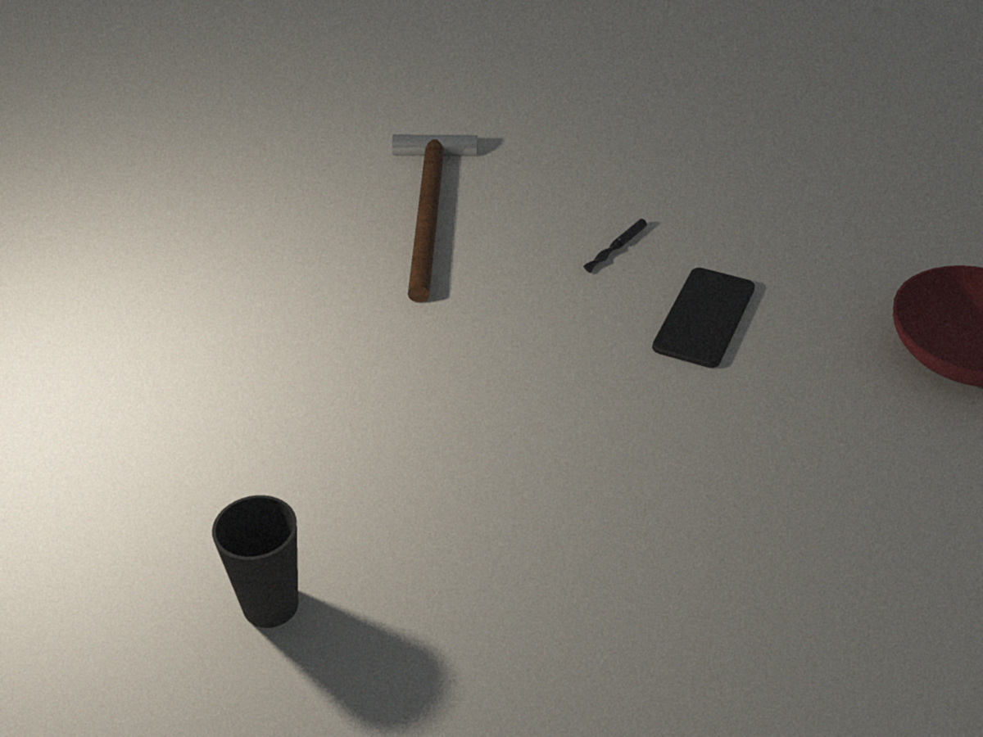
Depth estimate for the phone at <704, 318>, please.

1.43 meters.

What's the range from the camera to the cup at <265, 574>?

1.07 meters.

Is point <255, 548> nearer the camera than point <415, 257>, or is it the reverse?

Point <255, 548>.

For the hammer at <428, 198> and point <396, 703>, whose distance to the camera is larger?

The hammer at <428, 198>.

